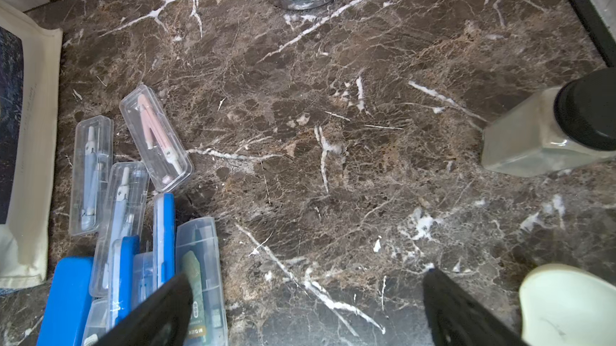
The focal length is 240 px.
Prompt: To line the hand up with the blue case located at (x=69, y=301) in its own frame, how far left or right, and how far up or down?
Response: 0.259 m left, 0.167 m down.

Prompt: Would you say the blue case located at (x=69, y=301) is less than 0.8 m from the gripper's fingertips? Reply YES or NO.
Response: YES.

